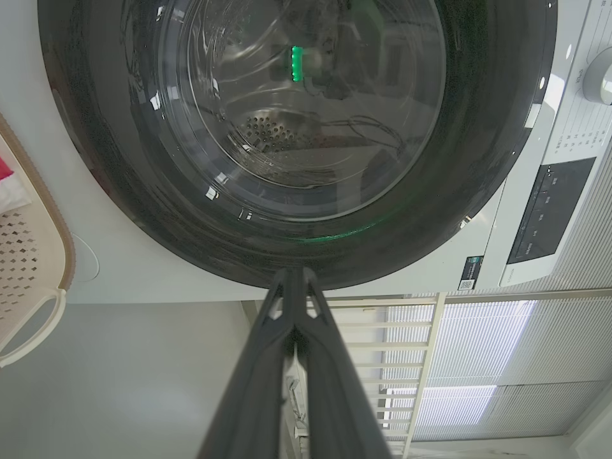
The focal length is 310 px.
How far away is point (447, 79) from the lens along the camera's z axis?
1.072ft

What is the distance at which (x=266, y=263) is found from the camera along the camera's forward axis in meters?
0.434

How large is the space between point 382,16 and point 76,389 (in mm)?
813

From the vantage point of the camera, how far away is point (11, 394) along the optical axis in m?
0.453

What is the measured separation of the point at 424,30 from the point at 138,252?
44.4cm

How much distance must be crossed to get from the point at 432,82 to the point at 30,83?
1.511 ft

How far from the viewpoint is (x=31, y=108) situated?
365mm

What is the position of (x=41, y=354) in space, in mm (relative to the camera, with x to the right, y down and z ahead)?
(-463, 218, 513)

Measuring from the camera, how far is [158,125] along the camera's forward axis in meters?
0.364

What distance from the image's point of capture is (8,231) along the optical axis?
38.3cm

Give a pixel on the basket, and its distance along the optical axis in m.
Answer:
(18, 255), 0.396 m

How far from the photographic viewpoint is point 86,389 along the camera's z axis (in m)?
0.616

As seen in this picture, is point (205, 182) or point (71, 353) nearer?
point (205, 182)

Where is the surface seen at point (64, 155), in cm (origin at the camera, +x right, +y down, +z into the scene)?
(-30.6, -9.4, 38.5)

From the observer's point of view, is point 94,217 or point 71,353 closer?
point 94,217

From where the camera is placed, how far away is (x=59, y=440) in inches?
21.42

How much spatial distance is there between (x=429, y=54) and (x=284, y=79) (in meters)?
0.160

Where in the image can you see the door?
[87,128]
